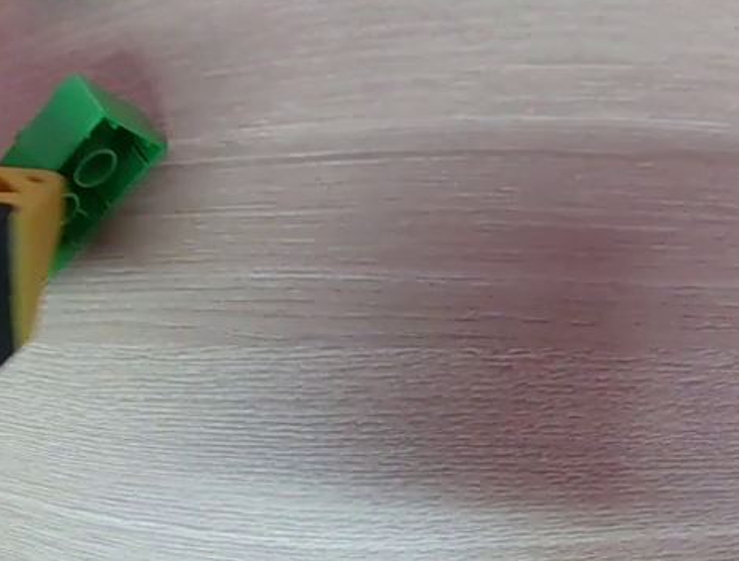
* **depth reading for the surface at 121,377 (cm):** 17.4
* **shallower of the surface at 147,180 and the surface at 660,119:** surface at 660,119
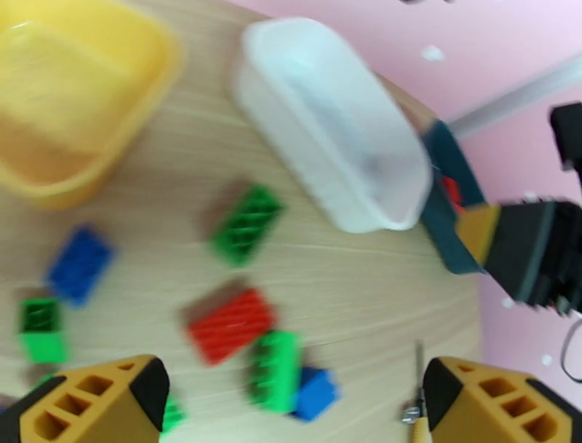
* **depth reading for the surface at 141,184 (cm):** 20.9
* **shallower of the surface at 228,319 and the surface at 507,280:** surface at 507,280
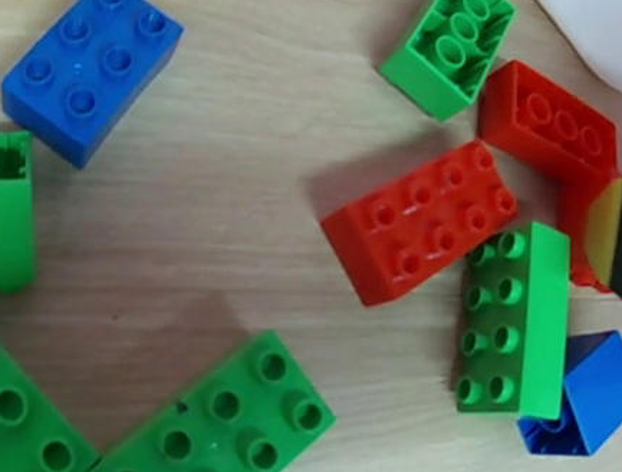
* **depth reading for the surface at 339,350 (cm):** 18.5
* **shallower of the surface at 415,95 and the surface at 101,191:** surface at 101,191
